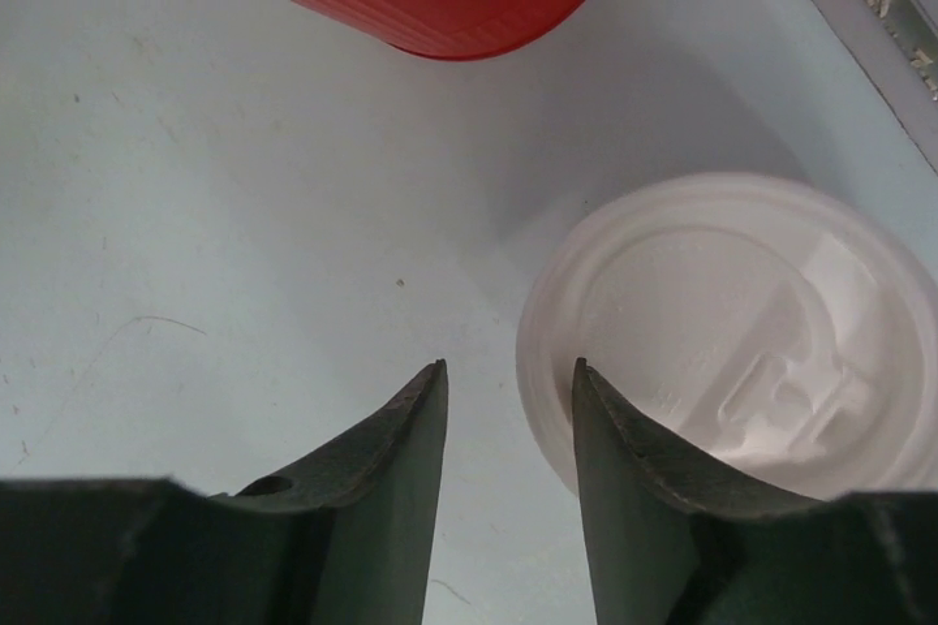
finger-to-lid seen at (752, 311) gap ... 2.5 inches.
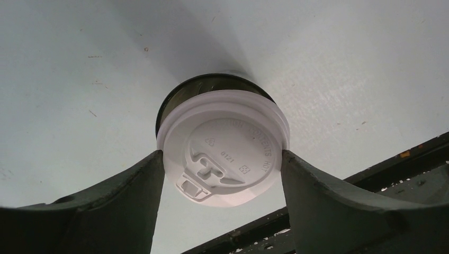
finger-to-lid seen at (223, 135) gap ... 0.6 inches.
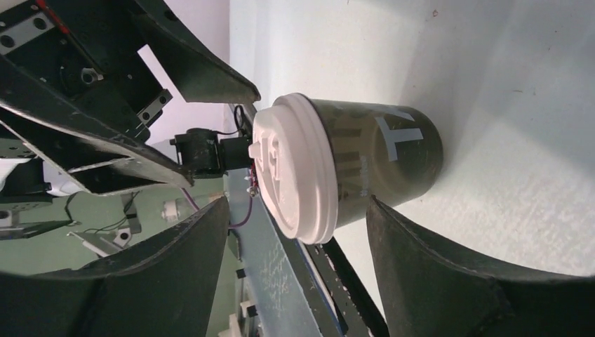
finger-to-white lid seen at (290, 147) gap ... 1.1 inches.
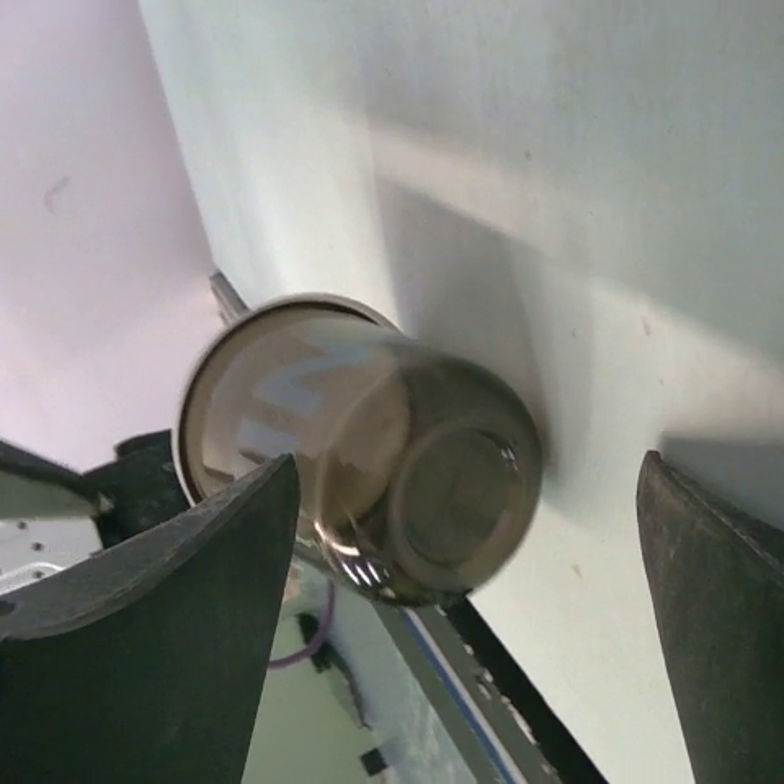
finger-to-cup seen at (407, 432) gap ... 0.8 inches.
